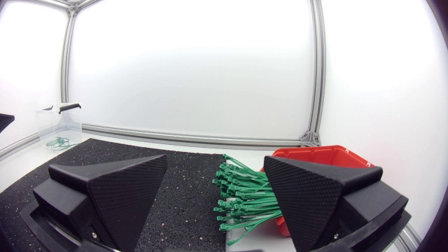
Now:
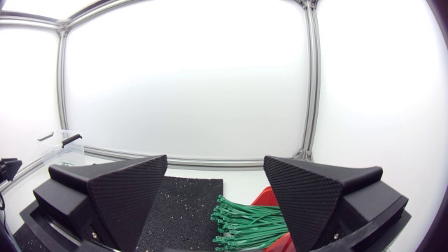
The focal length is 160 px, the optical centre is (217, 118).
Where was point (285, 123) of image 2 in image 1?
[292, 102]
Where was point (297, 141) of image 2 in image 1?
[304, 122]
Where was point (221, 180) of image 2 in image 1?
[224, 156]
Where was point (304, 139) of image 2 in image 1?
[311, 121]
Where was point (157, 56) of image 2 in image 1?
[165, 30]
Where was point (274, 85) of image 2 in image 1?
[280, 62]
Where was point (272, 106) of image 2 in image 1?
[278, 83]
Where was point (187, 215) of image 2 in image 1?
[185, 186]
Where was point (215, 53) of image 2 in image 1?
[222, 29]
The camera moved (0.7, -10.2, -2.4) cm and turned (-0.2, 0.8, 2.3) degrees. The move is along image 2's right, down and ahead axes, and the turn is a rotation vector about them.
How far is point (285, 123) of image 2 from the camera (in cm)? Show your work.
Same point in image 1: (292, 102)
Lens distortion: too large to triangulate
Depth by eye ~ 63.1 cm
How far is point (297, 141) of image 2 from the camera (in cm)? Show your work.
Same point in image 1: (304, 122)
Lens distortion: too large to triangulate
Depth by eye ~ 64.5 cm
